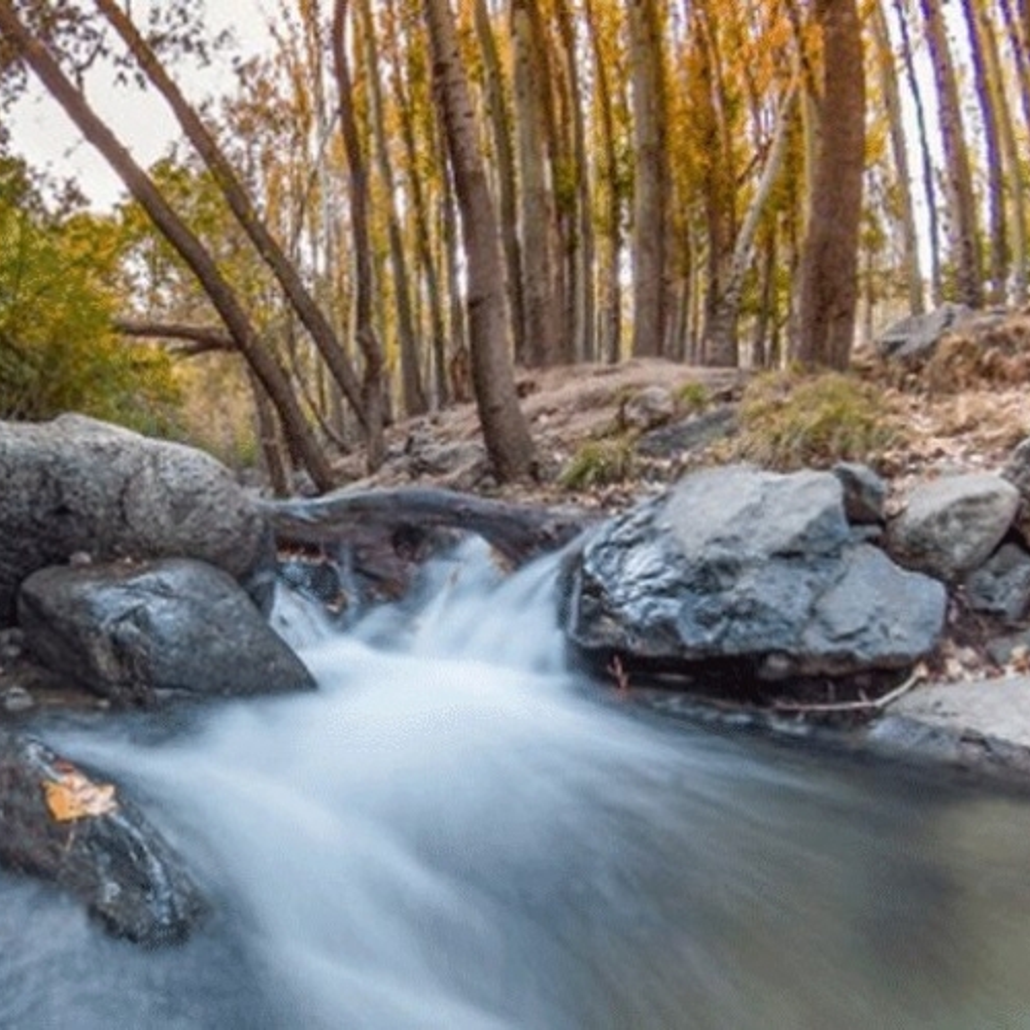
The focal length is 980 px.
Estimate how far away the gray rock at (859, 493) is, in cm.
491.4
